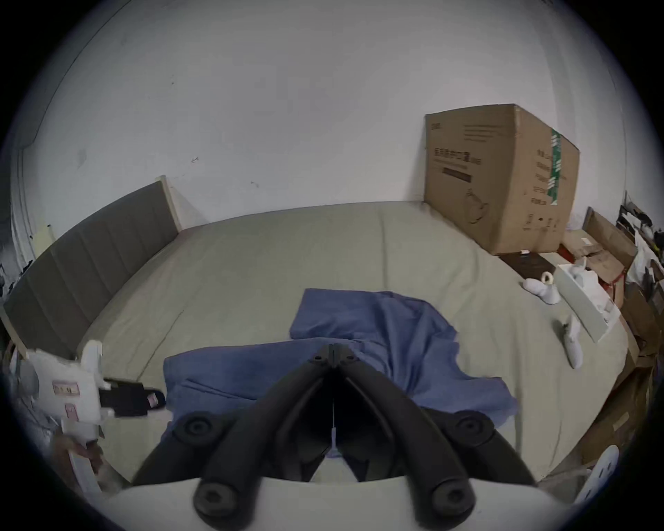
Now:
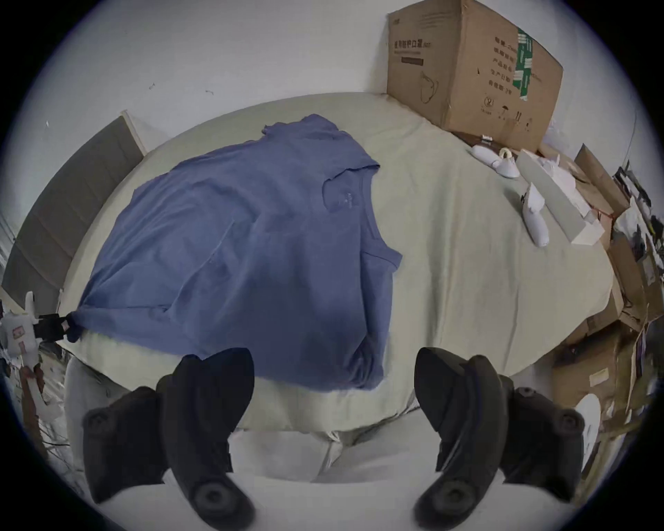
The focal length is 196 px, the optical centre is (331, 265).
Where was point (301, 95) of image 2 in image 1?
[346, 204]
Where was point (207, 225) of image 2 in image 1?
hidden
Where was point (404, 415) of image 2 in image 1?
out of view
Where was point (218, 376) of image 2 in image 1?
on the gripper
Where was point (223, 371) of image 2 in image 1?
on the gripper
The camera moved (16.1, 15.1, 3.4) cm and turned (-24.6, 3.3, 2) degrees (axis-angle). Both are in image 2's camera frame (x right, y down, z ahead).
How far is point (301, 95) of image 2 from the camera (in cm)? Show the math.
In image 1: (346, 204)
Lens distortion: too large to triangulate
Depth ≈ 74.9 cm
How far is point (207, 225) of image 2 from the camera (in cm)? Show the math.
In image 1: hidden, so can't triangulate
Depth ≈ 24.9 cm
